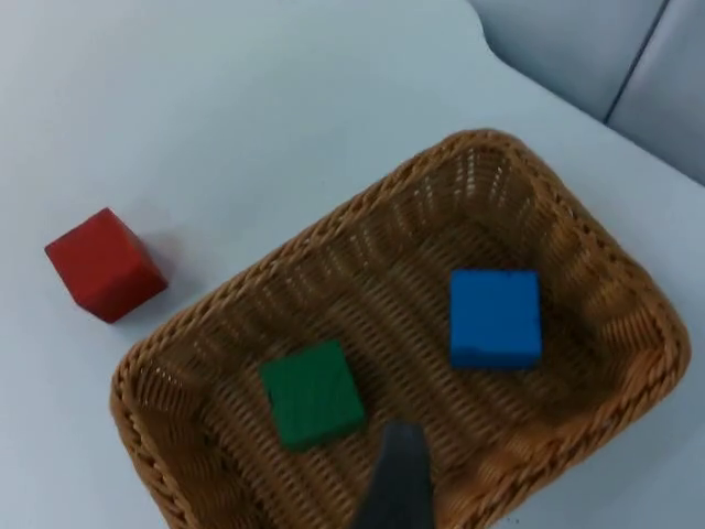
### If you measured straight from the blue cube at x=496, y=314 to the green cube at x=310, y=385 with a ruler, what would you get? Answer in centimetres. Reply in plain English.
A string stretched from the blue cube at x=496, y=314 to the green cube at x=310, y=385 would measure 11.3 centimetres.

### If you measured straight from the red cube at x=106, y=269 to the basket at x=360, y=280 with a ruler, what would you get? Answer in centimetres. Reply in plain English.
A string stretched from the red cube at x=106, y=269 to the basket at x=360, y=280 would measure 16.3 centimetres.

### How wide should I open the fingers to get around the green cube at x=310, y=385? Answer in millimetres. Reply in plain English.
The breadth of the green cube at x=310, y=385 is about 47 millimetres.

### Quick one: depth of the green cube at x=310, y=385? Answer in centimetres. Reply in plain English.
In this image, the depth of the green cube at x=310, y=385 is roughly 37.8 centimetres.

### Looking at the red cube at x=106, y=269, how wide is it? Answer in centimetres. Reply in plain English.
The physical width of the red cube at x=106, y=269 comes out to 5.3 centimetres.

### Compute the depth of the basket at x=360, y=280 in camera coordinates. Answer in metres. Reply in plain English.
The depth of the basket at x=360, y=280 is 0.448 metres.

